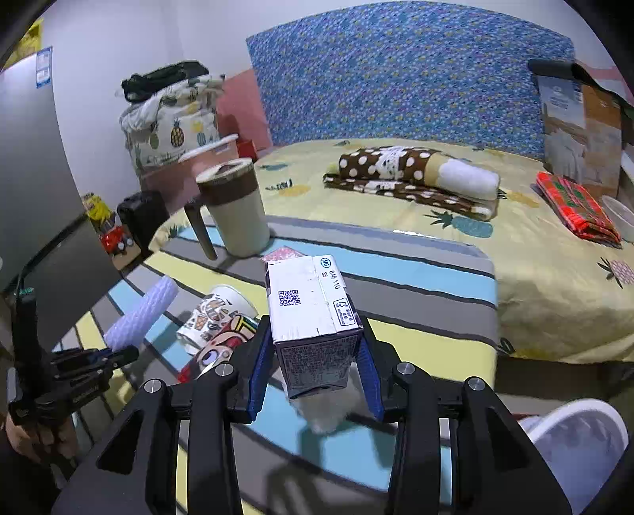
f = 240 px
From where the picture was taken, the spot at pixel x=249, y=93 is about one hundred twenty-eight centimetres away.
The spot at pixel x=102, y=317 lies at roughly thirty-one centimetres from the camera.
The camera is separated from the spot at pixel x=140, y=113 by seventy-seven centimetres.
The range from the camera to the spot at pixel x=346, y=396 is seventeen centimetres.
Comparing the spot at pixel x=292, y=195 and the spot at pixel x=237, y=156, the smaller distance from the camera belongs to the spot at pixel x=292, y=195.
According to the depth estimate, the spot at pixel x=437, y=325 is twenty-one centimetres from the camera.
